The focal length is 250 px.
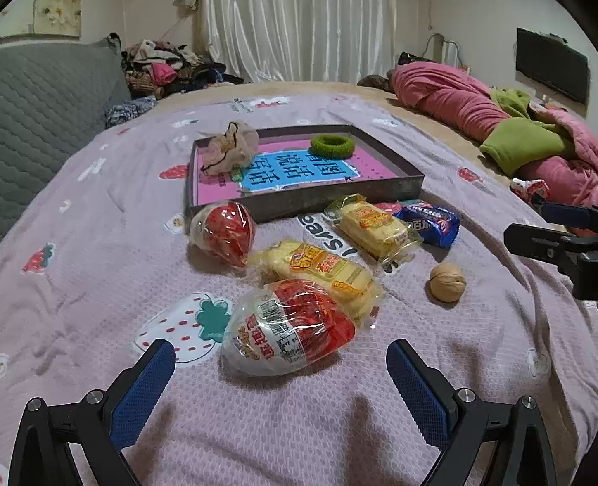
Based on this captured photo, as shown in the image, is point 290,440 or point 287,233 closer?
point 290,440

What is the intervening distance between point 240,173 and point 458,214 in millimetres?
305

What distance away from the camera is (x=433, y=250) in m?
0.231

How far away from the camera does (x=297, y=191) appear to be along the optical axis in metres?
0.269

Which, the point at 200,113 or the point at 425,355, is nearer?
the point at 425,355

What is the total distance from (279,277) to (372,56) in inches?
128.16

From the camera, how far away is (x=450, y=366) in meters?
0.138

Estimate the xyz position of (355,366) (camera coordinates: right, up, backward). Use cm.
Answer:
(3.7, -7.7, -14.5)

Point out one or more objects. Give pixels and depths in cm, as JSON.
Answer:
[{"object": "yellow cake packet", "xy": [320, 270], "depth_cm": 17.8}, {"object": "bedspread", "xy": [80, 274], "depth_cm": 19.1}, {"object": "tray", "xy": [307, 200], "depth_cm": 28.0}, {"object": "walnut", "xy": [447, 282], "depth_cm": 17.7}, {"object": "blue biscuit packet", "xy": [431, 223], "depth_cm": 23.0}, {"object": "crumpled beige cloth", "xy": [229, 150], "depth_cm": 32.6}]

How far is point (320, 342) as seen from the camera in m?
0.131

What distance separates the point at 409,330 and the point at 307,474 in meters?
0.119

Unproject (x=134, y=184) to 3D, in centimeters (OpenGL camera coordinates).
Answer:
(-25.9, 10.0, -33.7)

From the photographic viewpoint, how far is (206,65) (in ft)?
4.789

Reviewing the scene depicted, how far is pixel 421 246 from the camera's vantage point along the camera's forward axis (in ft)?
0.774

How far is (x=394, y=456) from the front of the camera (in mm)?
96

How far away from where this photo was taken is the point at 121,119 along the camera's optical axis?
84.9cm

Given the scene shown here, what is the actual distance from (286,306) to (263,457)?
0.086 m

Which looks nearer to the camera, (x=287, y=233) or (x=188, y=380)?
(x=188, y=380)
